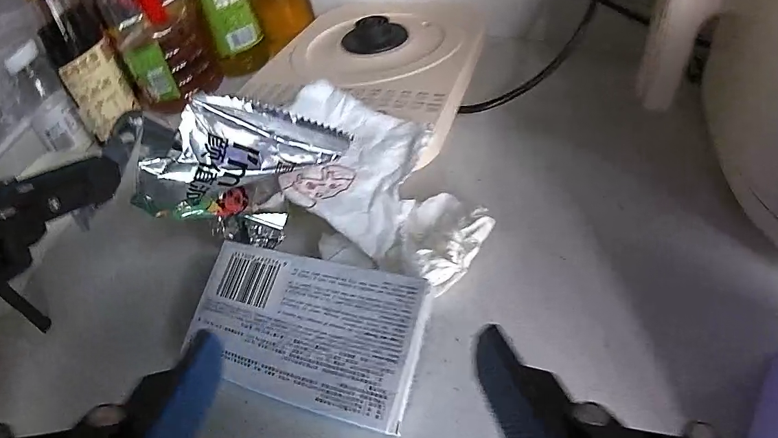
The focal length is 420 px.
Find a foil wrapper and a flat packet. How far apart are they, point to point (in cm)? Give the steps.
Foil wrapper: pixel (237, 147), depth ~ 16.5 cm
Flat packet: pixel (319, 333), depth ~ 16.8 cm
Gap across the image ~ 8.2 cm
Depth gap = 16.8 - 16.5 = 0.3 cm
Straight-line distance = sqrt(gap across the image**2 + depth gap**2) = sqrt(8.2**2 + 0.3**2) = 8.2 cm
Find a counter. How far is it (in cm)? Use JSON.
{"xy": [587, 243], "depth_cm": 19.5}
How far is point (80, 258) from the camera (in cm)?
27.3
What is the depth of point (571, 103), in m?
0.268
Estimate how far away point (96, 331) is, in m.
0.225
